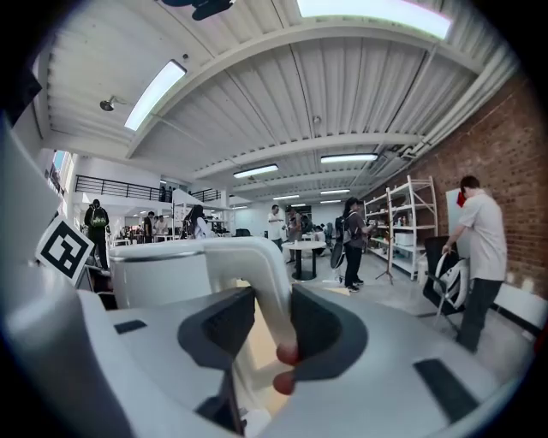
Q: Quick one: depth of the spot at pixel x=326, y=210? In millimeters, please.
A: Approx. 5173 mm
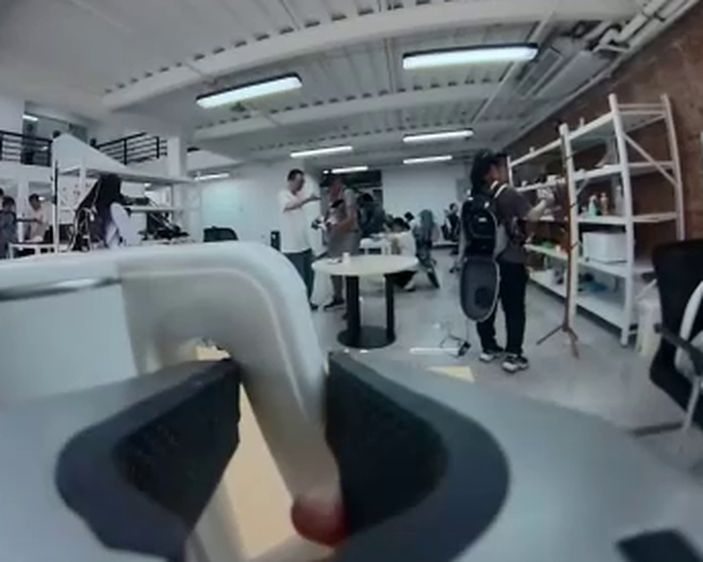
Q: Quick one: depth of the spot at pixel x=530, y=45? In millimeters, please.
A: Approx. 2002 mm
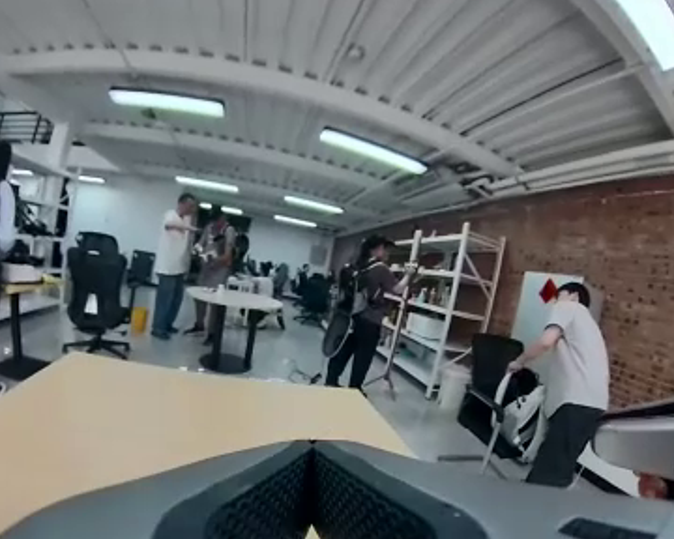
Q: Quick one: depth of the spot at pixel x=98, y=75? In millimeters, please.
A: Approx. 2108 mm
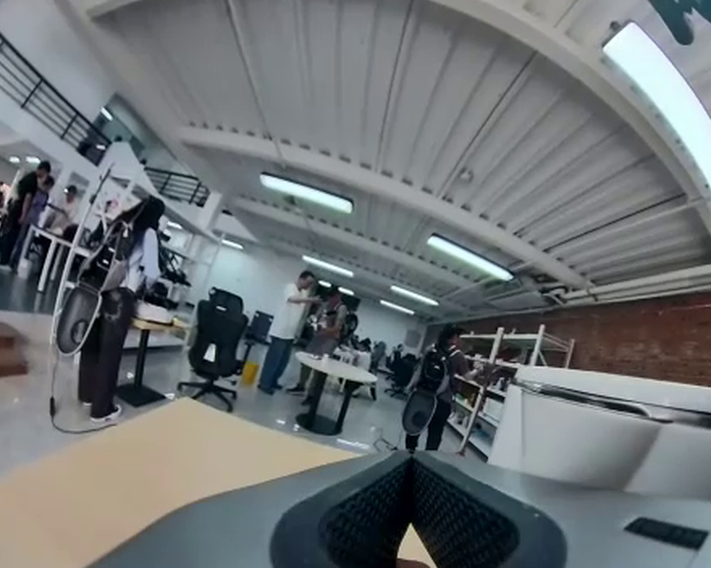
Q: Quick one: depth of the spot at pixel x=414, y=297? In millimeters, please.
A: Approx. 5359 mm
